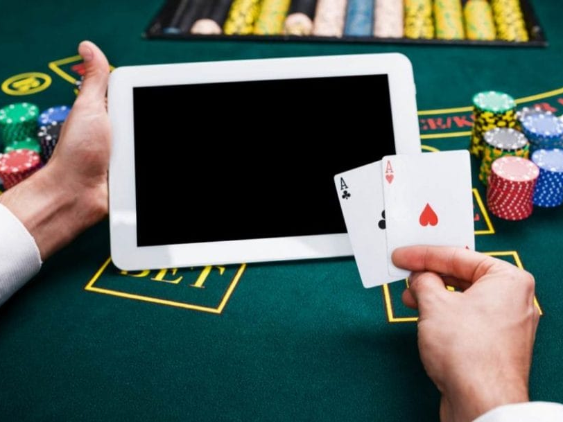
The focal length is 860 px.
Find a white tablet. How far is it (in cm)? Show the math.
Position in the image: (247, 156)
Endpoints: (111, 200), (413, 100)
Size in the image = sqrt((413 - 111)^2 + (200 - 100)^2) = 318 px
Physical size ≈ 27.7 cm
Depth = focal length * physical size / size in the image = 860 * 27.7 / 318 = 74.9 cm
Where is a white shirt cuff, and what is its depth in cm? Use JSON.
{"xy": [532, 412], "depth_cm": 55.2}
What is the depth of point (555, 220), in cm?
79.3
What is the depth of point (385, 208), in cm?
66.4
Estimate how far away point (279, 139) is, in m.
0.746
